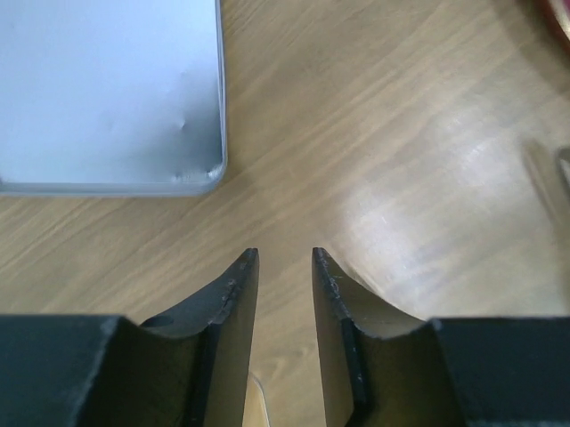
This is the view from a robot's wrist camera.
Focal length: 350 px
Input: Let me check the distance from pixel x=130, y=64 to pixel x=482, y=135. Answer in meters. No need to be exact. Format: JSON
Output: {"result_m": 0.21}
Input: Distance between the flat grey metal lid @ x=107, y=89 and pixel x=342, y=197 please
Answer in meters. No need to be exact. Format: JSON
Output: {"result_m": 0.16}
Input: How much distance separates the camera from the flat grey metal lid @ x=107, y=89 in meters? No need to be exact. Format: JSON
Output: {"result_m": 0.21}
